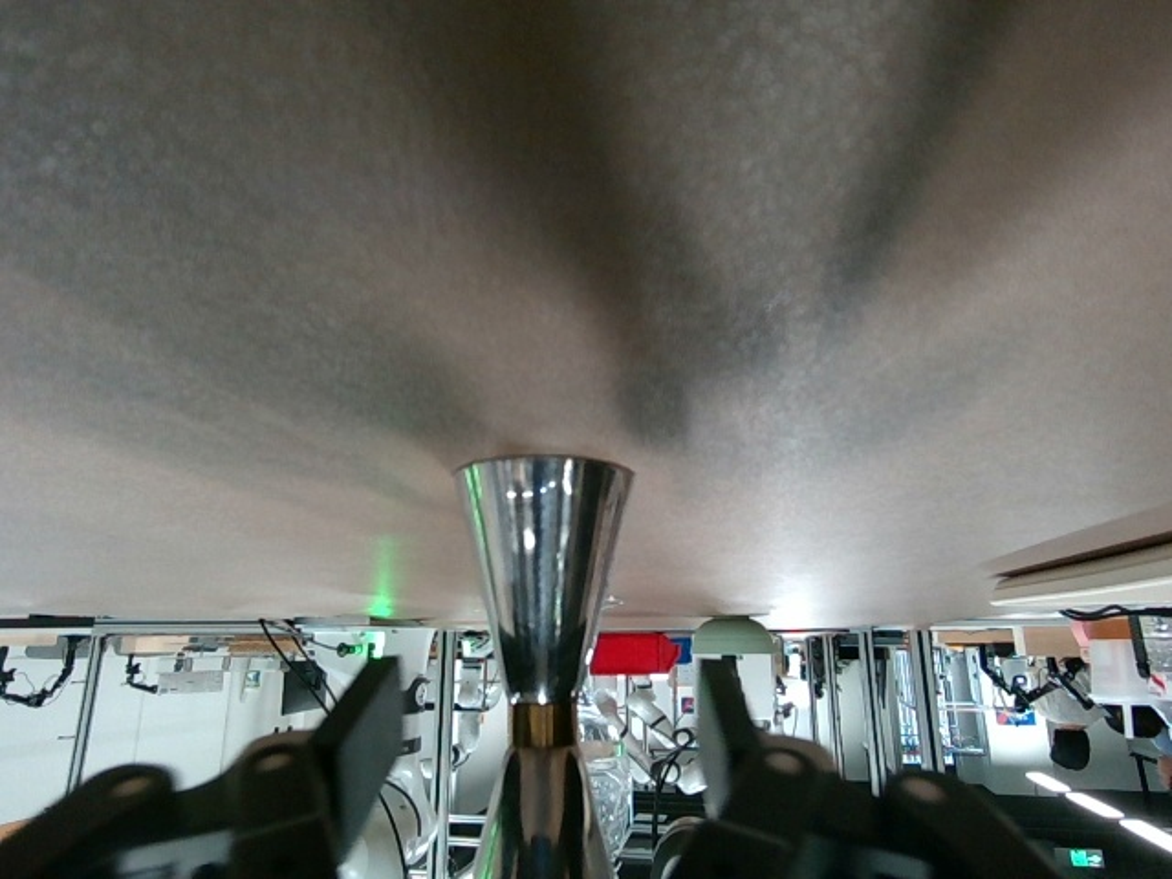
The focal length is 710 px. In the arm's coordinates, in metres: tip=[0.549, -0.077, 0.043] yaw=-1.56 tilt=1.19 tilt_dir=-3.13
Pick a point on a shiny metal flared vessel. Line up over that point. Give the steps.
Shiny metal flared vessel: pixel (544, 552)
Where the gripper would land: (545, 496)
Offset right in the picture: about 0.001 m
Offset up in the picture: about 0.029 m, after correcting for the viewing angle (in raw pixels, the point is below the landing spot)
Picture right, in the arm's axes = (cos(yaw), sin(yaw)) = (cos(-1.56), sin(-1.56)) = (0.011, -1.000)
Picture up, in the arm's axes = (-sin(yaw), cos(yaw)) = (1.000, 0.011)
Move = offset right * picture right + offset up * picture up = 0.001 * (0.011, -1.000) + 0.029 * (1.000, 0.011) = (0.029, -0.001) m
Target = tip + move = (0.549, -0.077) + (0.029, -0.001) = (0.578, -0.078) m
Distance to move = sqrt(0.029^2 + (-0.001)^2) = 0.029 m
Lined up before the move (within 0.02 m)? 0.029 >= 0.02, so no
